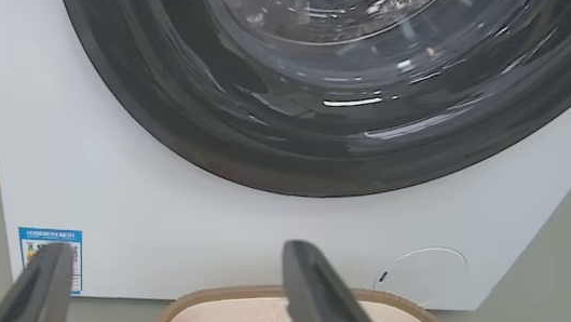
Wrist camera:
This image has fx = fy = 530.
1. Work out how far the surface at x=489, y=74 is from the camera's viewpoint.
511 millimeters.
2. Which object, the surface at x=154, y=170 or the surface at x=244, y=247, has more distance to the camera?
The surface at x=244, y=247.
3. Find the distance between the surface at x=439, y=7 and the camera.
501 millimeters.
4. camera to the surface at x=244, y=199 distance pls
558 millimeters.
5. Give the depth of the surface at x=3, y=199 relative to the camera.
501 millimeters.
6. What's the distance between the surface at x=244, y=247 and the surface at x=244, y=199?
75 millimeters.
